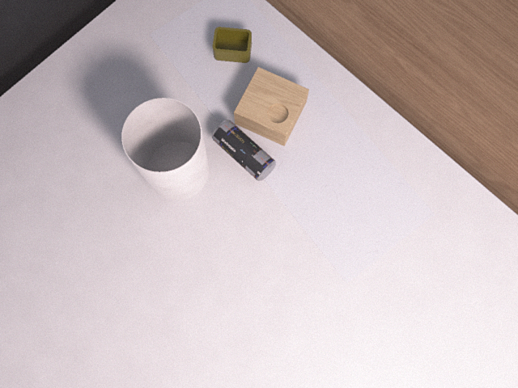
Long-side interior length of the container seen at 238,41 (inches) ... 2.7
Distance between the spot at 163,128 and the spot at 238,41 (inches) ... 11.0
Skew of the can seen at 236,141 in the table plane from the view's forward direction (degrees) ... 48
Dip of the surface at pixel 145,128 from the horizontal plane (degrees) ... 89
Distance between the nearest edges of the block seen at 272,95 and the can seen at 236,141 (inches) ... 0.3
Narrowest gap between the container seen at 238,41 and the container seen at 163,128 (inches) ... 7.7
